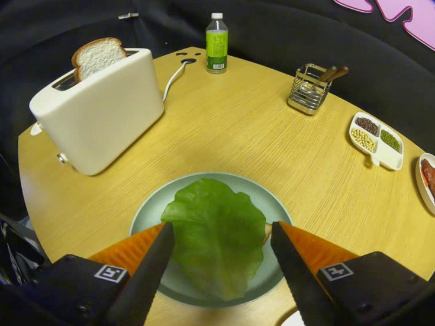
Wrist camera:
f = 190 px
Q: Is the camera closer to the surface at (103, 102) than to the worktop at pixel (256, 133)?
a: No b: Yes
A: b: Yes
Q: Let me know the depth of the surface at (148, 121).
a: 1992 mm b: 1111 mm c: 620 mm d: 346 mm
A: d: 346 mm
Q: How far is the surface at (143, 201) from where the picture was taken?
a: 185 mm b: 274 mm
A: b: 274 mm
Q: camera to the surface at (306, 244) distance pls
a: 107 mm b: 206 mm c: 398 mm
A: a: 107 mm
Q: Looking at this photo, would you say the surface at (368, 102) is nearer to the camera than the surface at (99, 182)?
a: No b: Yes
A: a: No
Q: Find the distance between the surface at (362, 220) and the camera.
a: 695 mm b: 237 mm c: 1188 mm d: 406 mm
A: b: 237 mm
